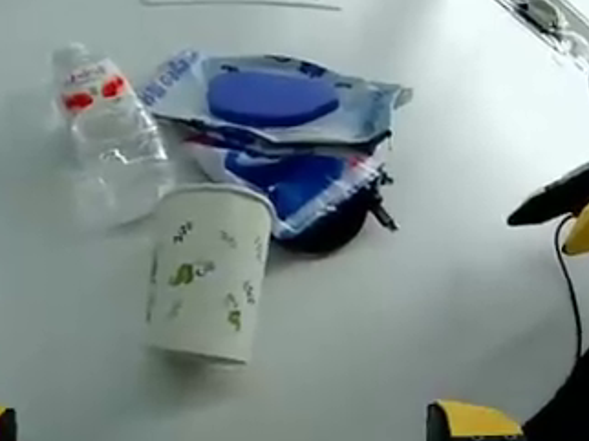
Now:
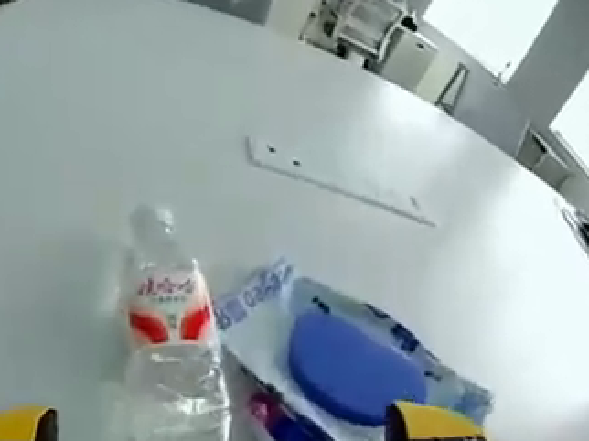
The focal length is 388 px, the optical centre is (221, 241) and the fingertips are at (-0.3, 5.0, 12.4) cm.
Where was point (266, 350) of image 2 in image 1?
[189, 107]
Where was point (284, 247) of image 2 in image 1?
[189, 45]
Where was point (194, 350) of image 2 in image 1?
[118, 102]
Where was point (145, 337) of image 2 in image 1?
[76, 109]
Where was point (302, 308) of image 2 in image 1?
[213, 74]
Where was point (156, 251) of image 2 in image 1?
[74, 65]
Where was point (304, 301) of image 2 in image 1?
[214, 70]
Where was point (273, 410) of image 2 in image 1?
[205, 141]
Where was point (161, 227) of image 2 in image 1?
[75, 52]
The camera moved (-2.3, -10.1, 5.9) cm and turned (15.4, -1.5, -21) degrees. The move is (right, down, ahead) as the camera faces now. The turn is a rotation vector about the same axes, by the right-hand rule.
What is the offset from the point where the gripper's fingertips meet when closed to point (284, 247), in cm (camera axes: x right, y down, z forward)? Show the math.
Same point in image 1: (189, 45)
Lens distortion: too large to triangulate
Depth ≈ 35.1 cm
Right of the camera = (x - centre x) * depth / focal length = (284 - 221) * 35.1 / 388 = 5.7 cm
Down from the camera = (y - centre y) * depth / focal length = (247 - 241) * 35.1 / 388 = 0.5 cm
From the fingertips = (right, down, depth) - fingertips = (5.7, 0.5, 35.1) - (-0.3, 5.0, 12.4) = (6.0, -4.5, 22.7) cm
Would closing now pinch that exact spot? no
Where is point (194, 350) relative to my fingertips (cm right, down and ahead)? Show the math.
Same point in image 1: (118, 102)
Lens distortion: too large to triangulate
Depth ≈ 19.8 cm
Right of the camera = (x - centre x) * depth / focal length = (194 - 221) * 19.8 / 388 = -1.4 cm
Down from the camera = (y - centre y) * depth / focal length = (350 - 241) * 19.8 / 388 = 5.6 cm
From the fingertips = (right, down, depth) - fingertips = (-1.4, 5.6, 19.8) - (-0.3, 5.0, 12.4) = (-1.1, 0.6, 7.4) cm
Would closing now pinch that exact spot? no
